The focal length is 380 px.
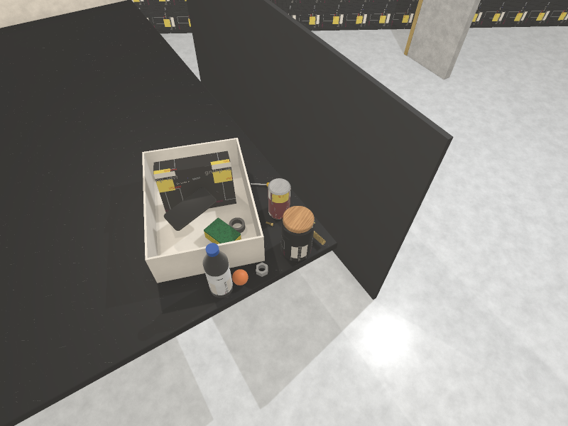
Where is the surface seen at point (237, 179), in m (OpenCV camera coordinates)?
(-0.156, -0.113, 1.262)

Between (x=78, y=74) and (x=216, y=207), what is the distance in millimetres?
1003

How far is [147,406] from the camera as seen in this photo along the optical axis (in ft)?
4.911

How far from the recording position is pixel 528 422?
1484 mm

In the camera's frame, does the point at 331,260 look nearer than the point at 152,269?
No

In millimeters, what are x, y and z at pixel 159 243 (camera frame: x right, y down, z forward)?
(-365, 88, 1099)

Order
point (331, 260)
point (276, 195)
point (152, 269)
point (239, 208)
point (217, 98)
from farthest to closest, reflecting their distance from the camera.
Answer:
point (217, 98)
point (331, 260)
point (239, 208)
point (276, 195)
point (152, 269)

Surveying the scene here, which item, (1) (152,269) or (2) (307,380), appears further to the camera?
(2) (307,380)

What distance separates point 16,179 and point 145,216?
0.579 m

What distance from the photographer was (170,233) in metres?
1.121

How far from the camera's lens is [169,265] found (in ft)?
3.194

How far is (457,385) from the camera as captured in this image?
61.58 inches

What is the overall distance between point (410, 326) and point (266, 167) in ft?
3.345

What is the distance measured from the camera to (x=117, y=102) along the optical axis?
59.65 inches

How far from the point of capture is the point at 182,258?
96.4 centimetres

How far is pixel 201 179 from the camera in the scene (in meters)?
1.092

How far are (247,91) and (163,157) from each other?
1.007 m

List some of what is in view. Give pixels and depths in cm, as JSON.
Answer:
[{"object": "ball", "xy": [240, 277], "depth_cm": 99.3}, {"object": "bottle", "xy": [217, 271], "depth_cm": 89.2}, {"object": "sponge", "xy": [221, 232], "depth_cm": 107.9}, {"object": "phone", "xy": [189, 209], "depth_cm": 106.9}]
